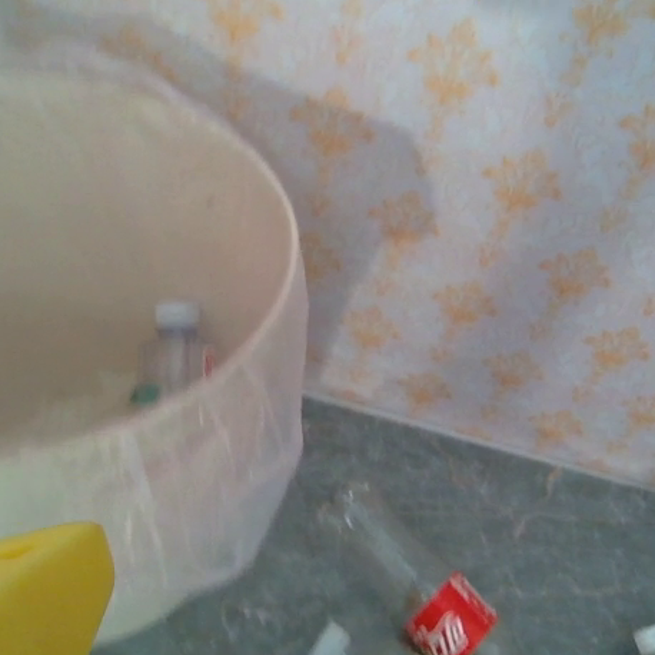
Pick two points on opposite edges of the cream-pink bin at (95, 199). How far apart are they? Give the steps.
True span ≈ 37.2 cm
Opposite edges: (119, 83), (119, 635)
Span in the image = 635 - 83 = 552 px
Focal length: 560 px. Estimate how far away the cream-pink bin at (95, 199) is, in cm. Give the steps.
Depth = focal length · true span / span in the image = 560 · 37.2 / 552 = 37.7 cm
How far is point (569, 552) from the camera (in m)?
0.536
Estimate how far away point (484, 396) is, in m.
0.573
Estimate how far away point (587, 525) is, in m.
0.560
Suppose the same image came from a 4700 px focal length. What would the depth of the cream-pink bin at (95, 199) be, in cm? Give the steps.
Depth = focal length · true span / span in the image = 4700 · 37.2 / 552 = 316.7 cm
